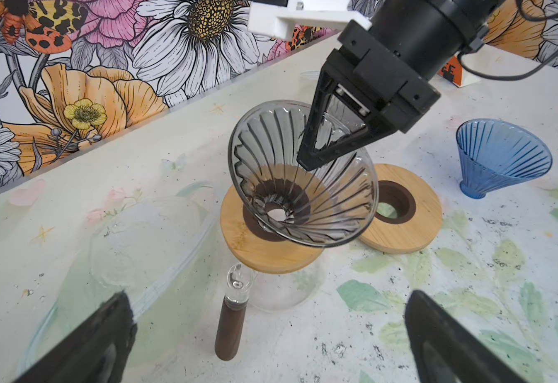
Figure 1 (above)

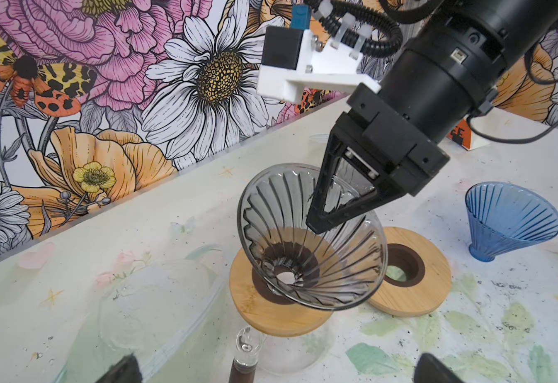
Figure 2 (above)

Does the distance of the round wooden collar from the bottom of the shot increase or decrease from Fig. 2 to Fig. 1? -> increase
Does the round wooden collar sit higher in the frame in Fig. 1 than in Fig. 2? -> yes
